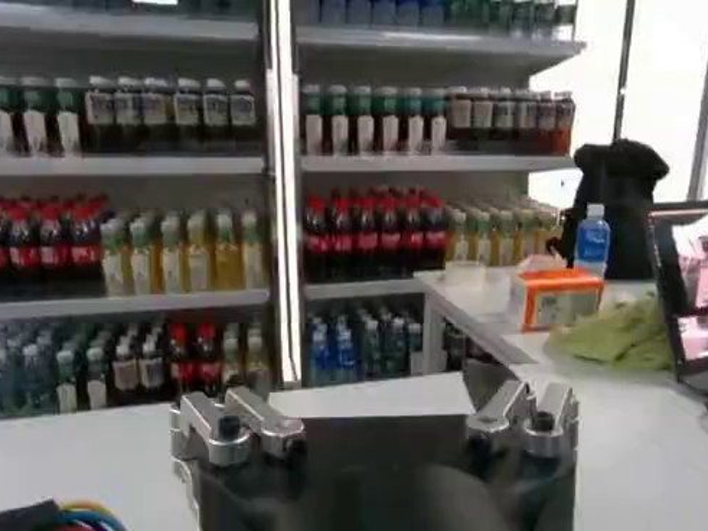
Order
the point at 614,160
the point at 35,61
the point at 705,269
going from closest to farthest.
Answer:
the point at 705,269
the point at 614,160
the point at 35,61

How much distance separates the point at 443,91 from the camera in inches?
55.31

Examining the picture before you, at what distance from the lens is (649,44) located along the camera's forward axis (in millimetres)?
2140

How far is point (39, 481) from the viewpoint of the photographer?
1.443 ft

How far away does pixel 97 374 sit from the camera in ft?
4.266

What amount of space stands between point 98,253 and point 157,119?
0.388 metres

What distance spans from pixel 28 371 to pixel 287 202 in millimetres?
826

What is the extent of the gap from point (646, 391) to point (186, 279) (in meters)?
1.107

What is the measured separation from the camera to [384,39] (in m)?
1.353

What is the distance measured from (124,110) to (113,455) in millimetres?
1025

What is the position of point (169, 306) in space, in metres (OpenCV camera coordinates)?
(-0.498, 0.111, 1.286)

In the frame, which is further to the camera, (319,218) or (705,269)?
(319,218)

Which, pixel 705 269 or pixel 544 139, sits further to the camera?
pixel 544 139

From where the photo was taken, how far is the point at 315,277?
1398 millimetres

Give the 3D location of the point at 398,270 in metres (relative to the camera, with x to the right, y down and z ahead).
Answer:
(0.135, 0.016, 1.441)

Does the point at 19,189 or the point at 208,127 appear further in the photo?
the point at 19,189

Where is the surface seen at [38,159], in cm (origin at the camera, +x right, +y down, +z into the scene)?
(-78.5, -26.3, 118.7)

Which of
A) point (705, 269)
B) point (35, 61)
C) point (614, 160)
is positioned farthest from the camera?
point (35, 61)

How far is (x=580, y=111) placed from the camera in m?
1.967

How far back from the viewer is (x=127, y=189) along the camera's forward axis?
5.128ft

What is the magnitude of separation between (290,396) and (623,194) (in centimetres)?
106.9

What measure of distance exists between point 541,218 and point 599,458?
1142 mm

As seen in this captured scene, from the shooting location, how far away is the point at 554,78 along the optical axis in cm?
188.6
